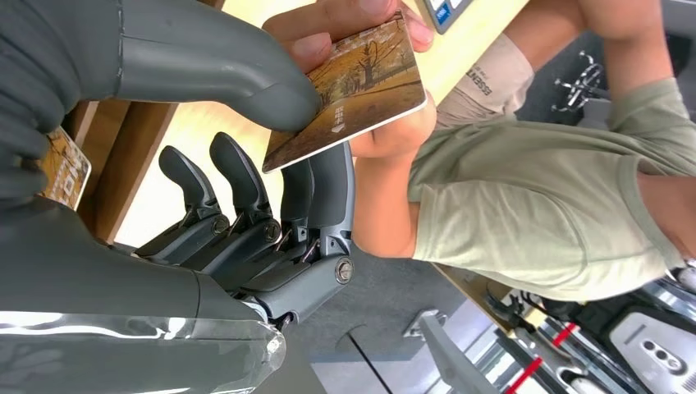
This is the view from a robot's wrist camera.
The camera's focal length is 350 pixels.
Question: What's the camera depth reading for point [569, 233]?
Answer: 47.9 centimetres.

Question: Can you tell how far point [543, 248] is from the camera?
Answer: 48.3 centimetres.

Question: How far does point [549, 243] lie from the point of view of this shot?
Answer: 48.2 centimetres.

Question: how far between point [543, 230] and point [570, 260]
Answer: 5.6 centimetres.

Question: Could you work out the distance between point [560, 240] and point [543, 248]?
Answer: 2.4 centimetres.

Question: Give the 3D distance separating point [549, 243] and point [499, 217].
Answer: 7.7 centimetres.

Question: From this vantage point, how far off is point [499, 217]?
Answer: 48.7 centimetres.

